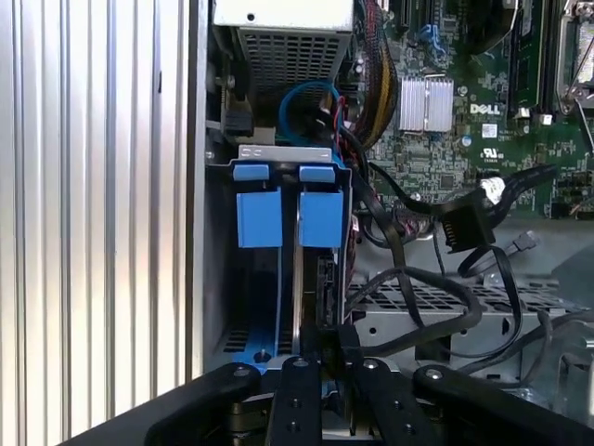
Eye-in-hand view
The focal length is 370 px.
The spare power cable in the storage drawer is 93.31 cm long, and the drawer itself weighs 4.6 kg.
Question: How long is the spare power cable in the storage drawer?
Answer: The spare power cable is 93.31 cm long.

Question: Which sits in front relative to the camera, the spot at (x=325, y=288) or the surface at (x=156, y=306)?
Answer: Measured from the camera, the closer of the spot at (x=325, y=288) and the surface at (x=156, y=306) is the spot at (x=325, y=288).

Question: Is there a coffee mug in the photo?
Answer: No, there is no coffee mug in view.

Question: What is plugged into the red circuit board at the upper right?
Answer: The circuit board at the upper right is green, not red.

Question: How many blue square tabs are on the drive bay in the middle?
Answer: Two square tabs

